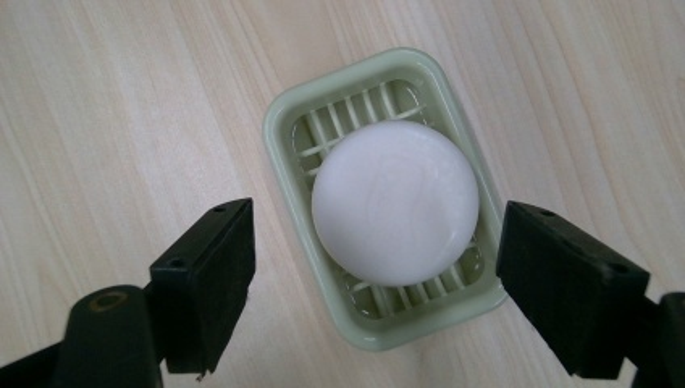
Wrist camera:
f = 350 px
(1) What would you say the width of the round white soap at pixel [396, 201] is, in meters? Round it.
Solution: 0.06 m
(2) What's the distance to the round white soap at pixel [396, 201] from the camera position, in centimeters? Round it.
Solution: 13 cm
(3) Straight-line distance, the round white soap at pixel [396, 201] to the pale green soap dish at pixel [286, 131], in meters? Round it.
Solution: 0.06 m
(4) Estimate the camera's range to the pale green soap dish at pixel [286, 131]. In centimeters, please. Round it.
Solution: 16 cm
